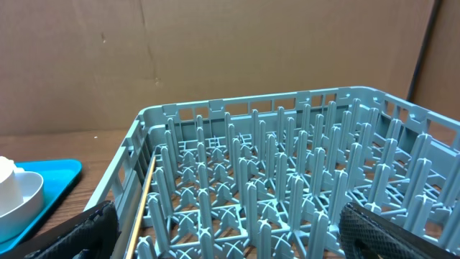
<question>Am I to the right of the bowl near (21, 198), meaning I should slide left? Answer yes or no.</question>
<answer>yes</answer>
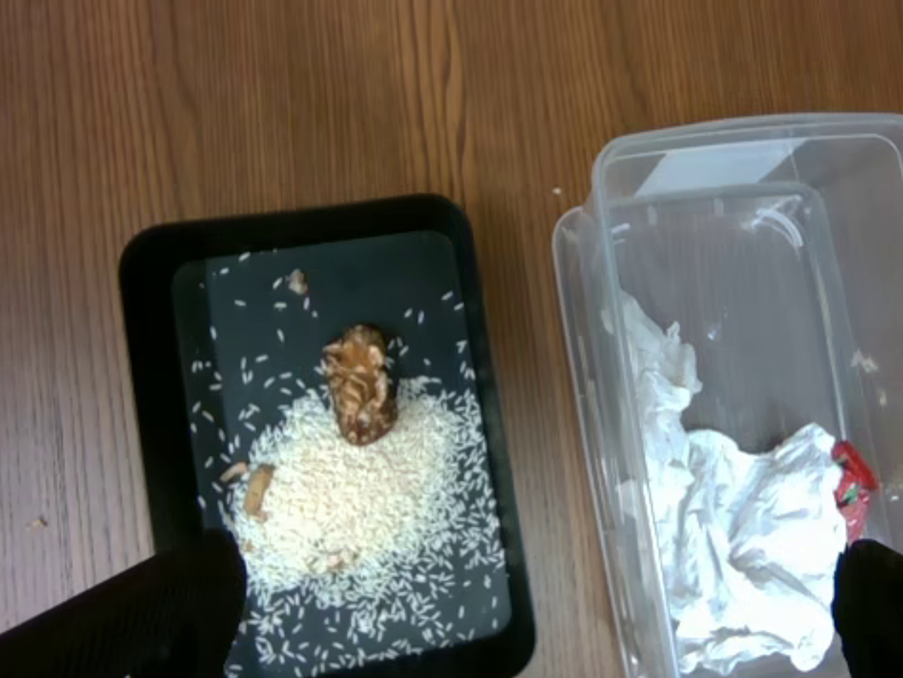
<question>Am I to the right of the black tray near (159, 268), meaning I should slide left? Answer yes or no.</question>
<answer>yes</answer>
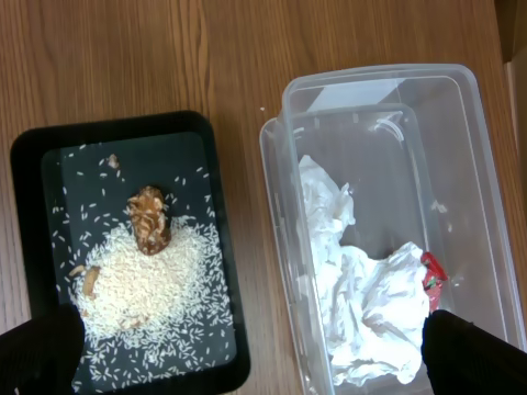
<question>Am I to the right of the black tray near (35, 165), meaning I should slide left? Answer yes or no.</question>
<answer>yes</answer>
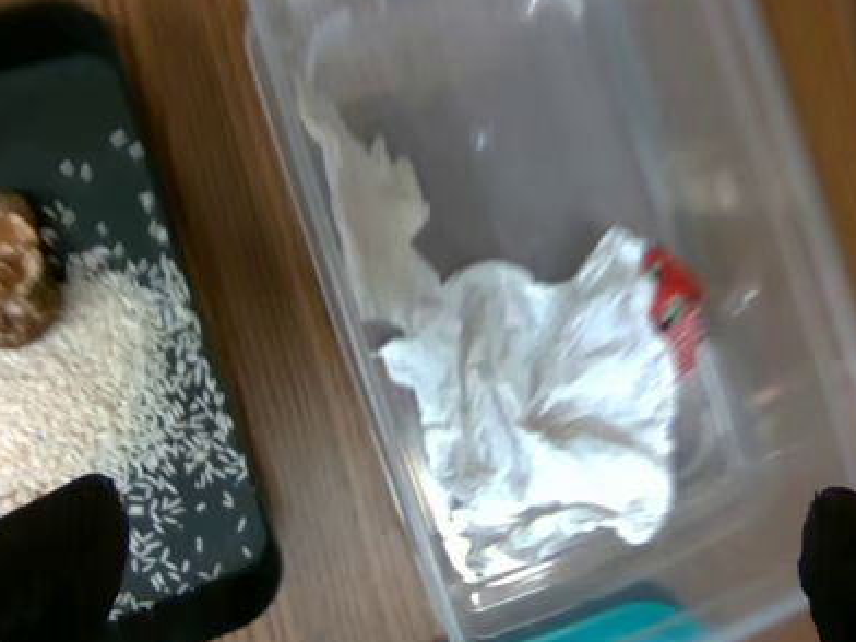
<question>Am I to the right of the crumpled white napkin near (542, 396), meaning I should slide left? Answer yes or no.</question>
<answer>no</answer>
